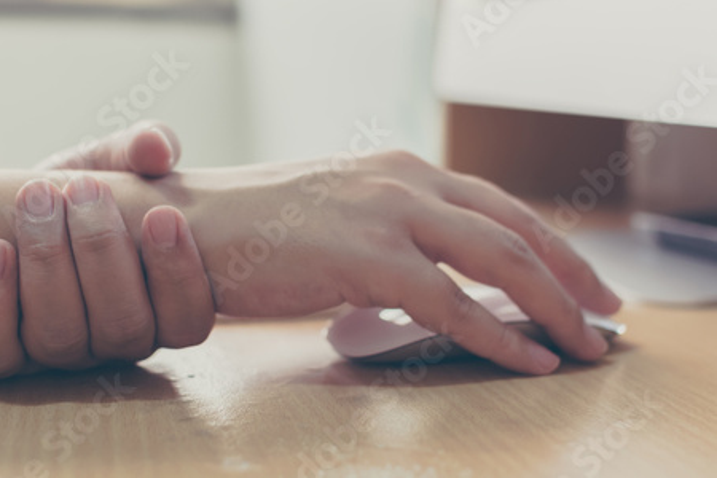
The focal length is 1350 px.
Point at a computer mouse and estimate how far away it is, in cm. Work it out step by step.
Pixel: (418, 340)
Edge pixels: (329, 340), (622, 324)
Size in pixels = sqrt((622 - 329)^2 + (340 - 324)^2) = 293 px
True size: about 10.5 cm
Depth = focal length * true size / size in pixels = 1350 * 10.5 / 293 = 48.4 cm
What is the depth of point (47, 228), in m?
0.441
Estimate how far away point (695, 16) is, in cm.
53.5
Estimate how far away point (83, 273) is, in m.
0.446
